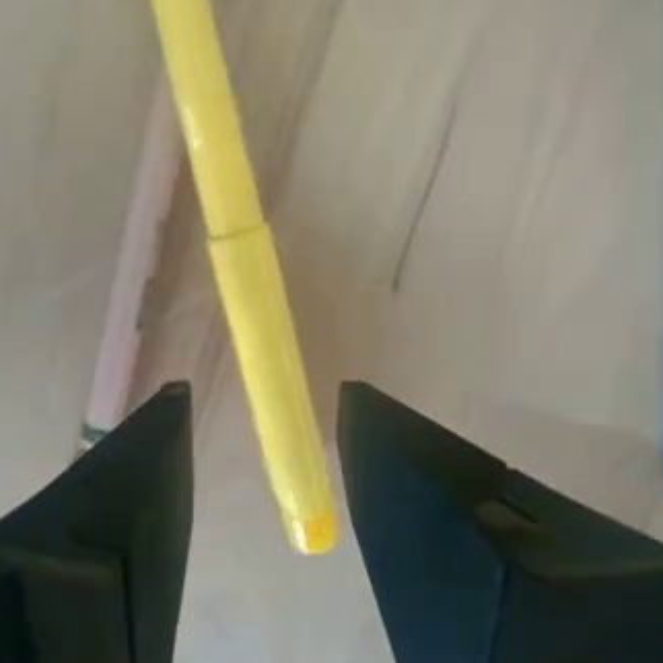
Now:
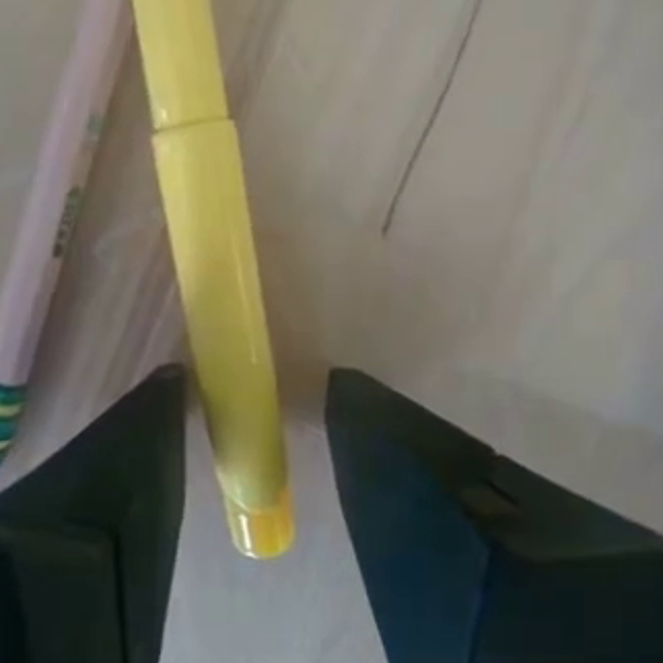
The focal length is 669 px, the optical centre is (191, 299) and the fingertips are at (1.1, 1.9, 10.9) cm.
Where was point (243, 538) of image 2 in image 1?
[298, 537]
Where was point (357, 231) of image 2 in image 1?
[375, 283]
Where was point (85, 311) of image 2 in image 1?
[162, 366]
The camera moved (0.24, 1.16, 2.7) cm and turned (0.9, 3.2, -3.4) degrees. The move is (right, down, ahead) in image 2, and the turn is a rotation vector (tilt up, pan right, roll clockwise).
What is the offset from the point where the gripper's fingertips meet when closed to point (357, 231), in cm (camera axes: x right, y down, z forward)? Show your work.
Same point in image 1: (375, 283)
Lens distortion: small
Corrected for the turn = (375, 283) rotated by (-0.9, -3.2, 3.4) degrees = (336, 303)
Shift in y = 303 - 231 = 72 px
Pixels from centre = 303 - 299 = 4 px
Depth = (focal length * move down - pixels from centre * move ahead) / shift = (669 * 1.16 - 4 * 2.7) / 72 = (776.04 - 10.8) / 72 = 765.24 / 72 = 10.6 cm
Right of the camera = (x - centre x) * depth / focal length = (357 - 191) * 10.6 / 669 = 2.6 cm
Down from the camera = (y - centre y) * depth / focal length = (231 - 299) * 10.6 / 669 = -1.1 cm
From the fingertips = (right, down, depth) - fingertips = (2.6, -1.1, 10.6) - (1.1, 1.9, 10.9) = (1.5, -3.0, -0.3) cm
Between the fingers? no
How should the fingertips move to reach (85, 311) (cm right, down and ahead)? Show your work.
Same point in image 1: (162, 366)
Lens distortion: small
Corrected for the turn = (162, 366) rotated by (-0.9, -3.2, 3.4) degrees = (120, 374)
Shift in y = 374 - 311 = 63 px
Pixels from centre = 374 - 299 = 75 px
Depth = (focal length * move down - pixels from centre * move ahead) / shift = (669 * 1.16 - 75 * 2.7) / 63 = (776.04 - 202.5) / 63 = 573.54 / 63 = 9.1 cm
Right of the camera = (x - centre x) * depth / focal length = (85 - 191) * 9.1 / 669 = -1.4 cm
Down from the camera = (y - centre y) * depth / focal length = (311 - 299) * 9.1 / 669 = 0.2 cm
From the fingertips = (right, down, depth) - fingertips = (-1.4, 0.2, 9.1) - (1.1, 1.9, 10.9) = (-2.5, -1.7, -1.8) cm
Between the fingers? no
